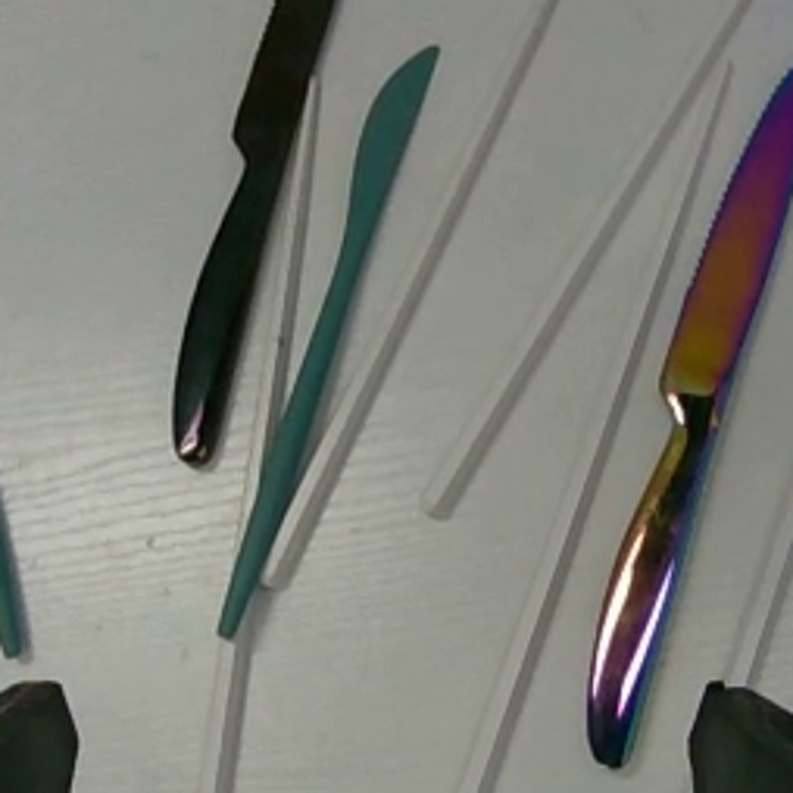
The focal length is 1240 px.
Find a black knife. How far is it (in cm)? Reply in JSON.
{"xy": [276, 92], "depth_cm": 37.2}
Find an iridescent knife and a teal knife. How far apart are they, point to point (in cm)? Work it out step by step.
Iridescent knife: at (735, 266), depth: about 33.4 cm
Teal knife: at (394, 110), depth: about 36.6 cm
Gap in the image plane: about 10.7 cm
Depth gap = 36.6 - 33.4 = 3.2 cm
Total distance = sqrt(gap in the image plane^2 + depth gap^2) = sqrt(10.7^2 + 3.2^2) = 11.2 cm
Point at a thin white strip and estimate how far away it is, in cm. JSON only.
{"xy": [457, 469], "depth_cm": 33.6}
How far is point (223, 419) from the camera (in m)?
0.357
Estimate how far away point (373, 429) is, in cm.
34.8
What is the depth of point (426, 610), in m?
0.335
